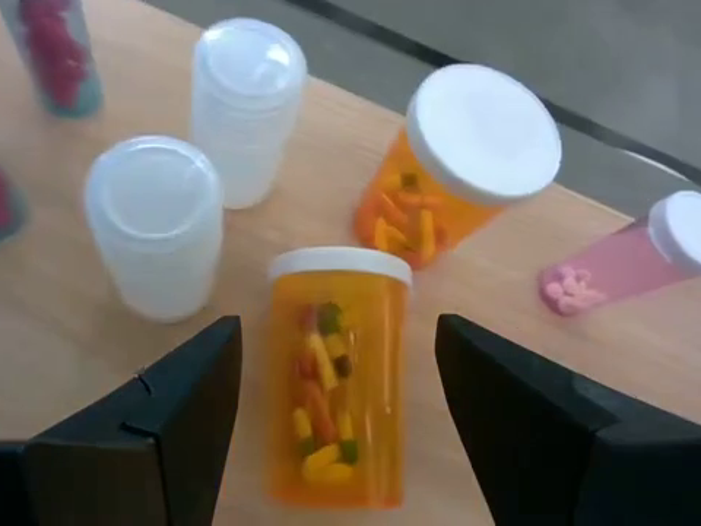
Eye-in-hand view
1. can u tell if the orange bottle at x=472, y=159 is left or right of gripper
right
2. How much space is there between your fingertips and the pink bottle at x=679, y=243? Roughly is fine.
11 centimetres
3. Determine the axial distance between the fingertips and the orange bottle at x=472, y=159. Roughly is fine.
3 centimetres
